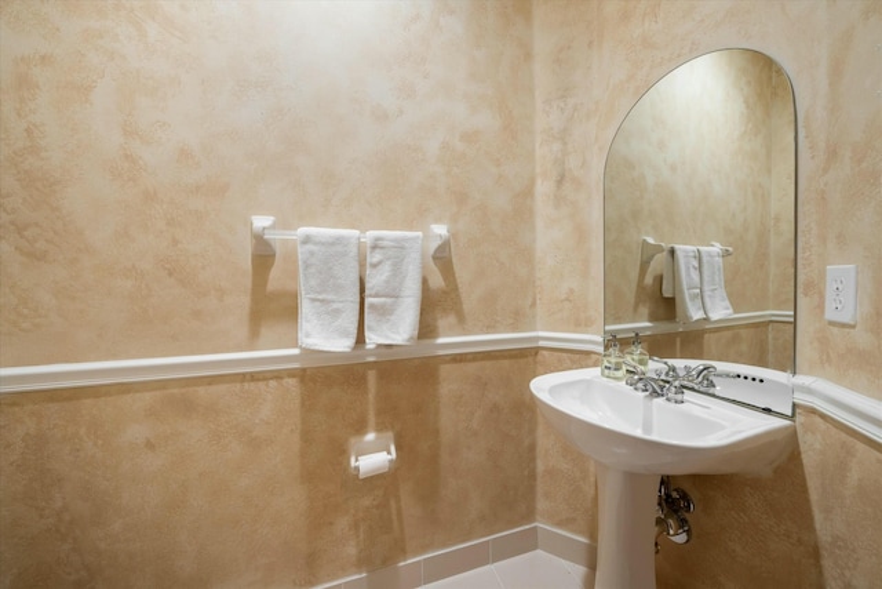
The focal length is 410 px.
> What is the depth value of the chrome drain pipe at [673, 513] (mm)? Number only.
1079
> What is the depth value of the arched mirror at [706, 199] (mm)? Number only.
1098
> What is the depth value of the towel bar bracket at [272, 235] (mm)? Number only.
1142
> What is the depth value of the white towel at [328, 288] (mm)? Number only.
1175
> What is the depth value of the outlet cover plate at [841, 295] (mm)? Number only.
822
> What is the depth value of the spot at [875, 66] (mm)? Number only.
760
